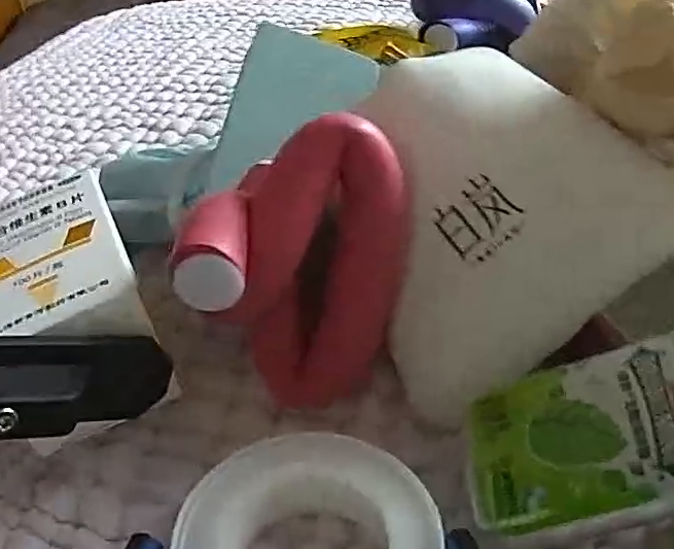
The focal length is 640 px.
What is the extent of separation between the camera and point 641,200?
133 millimetres

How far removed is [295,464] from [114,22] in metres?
0.465

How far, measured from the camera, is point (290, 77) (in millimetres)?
188

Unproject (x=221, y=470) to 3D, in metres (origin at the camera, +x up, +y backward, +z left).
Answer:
(-0.039, -0.122, 0.023)

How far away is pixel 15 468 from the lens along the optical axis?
0.513 feet

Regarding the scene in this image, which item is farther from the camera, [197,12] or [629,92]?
[197,12]

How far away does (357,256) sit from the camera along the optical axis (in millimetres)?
140

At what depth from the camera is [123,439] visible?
162mm

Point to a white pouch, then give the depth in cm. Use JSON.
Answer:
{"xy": [531, 221], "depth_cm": 13.8}

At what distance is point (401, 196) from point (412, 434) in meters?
0.059

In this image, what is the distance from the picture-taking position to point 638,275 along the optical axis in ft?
0.447

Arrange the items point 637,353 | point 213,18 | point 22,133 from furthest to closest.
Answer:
point 213,18 → point 22,133 → point 637,353

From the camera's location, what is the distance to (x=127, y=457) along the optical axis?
0.157 m

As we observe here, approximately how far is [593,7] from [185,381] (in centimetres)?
17.7

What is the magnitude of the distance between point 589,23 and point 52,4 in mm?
2065

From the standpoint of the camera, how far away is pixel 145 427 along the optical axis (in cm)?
16.5

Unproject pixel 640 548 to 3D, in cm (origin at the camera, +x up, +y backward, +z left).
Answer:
(-6.0, -12.6, -7.2)

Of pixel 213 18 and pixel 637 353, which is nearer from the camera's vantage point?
pixel 637 353
